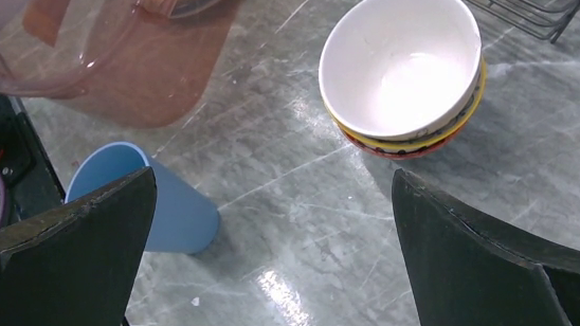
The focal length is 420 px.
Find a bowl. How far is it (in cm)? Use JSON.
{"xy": [401, 56], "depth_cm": 34.2}
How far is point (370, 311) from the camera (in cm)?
34.2
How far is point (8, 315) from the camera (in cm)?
7.3
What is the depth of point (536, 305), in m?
0.063
